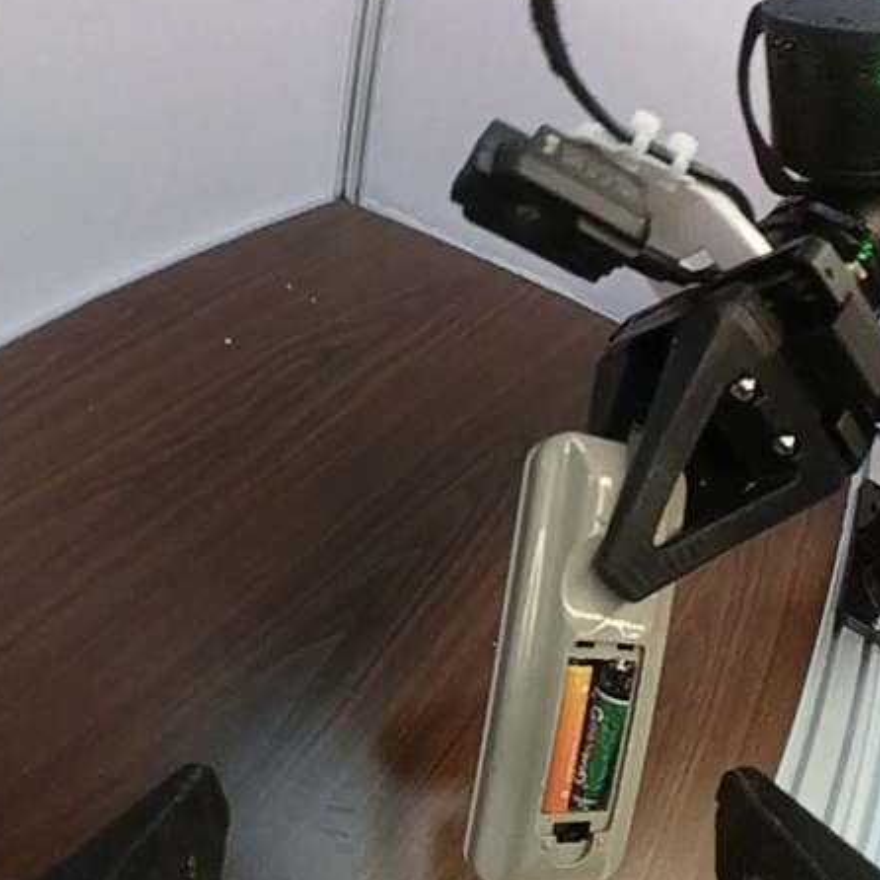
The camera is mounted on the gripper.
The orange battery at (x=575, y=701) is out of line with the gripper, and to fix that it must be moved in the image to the left.
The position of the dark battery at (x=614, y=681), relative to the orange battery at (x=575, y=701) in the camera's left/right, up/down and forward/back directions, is 11 millimetres right, 4 millimetres up and 3 millimetres forward.
